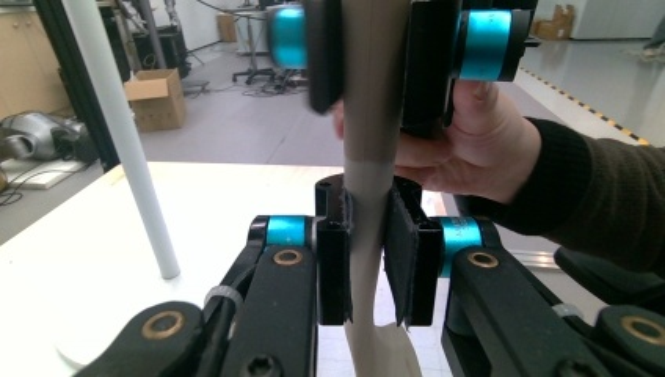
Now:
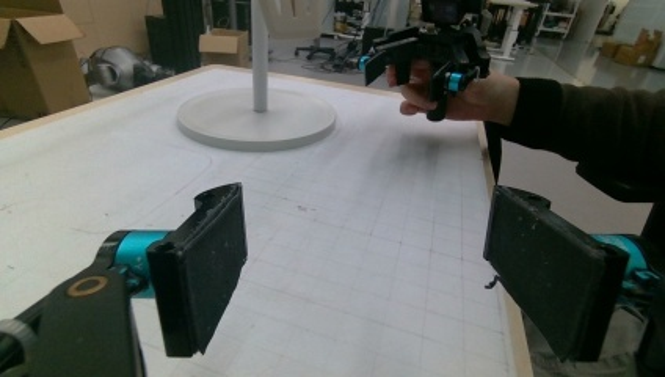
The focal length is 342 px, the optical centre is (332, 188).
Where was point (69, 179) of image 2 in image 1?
out of view
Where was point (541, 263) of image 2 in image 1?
on the gripper
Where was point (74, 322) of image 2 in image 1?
on the gripper
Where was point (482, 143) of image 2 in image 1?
hidden
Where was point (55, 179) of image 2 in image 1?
out of view
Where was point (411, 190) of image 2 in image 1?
out of view
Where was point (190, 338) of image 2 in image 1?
on the gripper
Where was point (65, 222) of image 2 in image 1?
out of view
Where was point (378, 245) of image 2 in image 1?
out of view
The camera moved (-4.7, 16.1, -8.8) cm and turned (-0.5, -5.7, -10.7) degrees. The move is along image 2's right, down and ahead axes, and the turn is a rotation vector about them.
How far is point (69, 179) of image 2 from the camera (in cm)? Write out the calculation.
In image 1: out of view, so can't triangulate
Estimated depth ≈ 30.5 cm
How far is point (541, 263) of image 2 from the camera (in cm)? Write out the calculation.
In image 1: it moves with the camera, so can't triangulate
Estimated depth ≈ 7.6 cm
